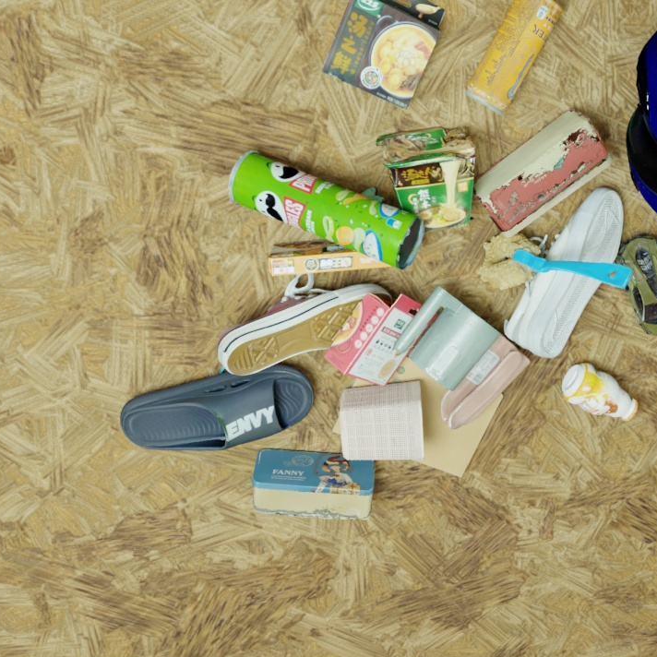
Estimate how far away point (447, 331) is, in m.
1.09
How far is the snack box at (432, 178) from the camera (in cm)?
106.3
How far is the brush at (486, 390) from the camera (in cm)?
117.4
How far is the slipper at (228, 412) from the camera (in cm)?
114.3
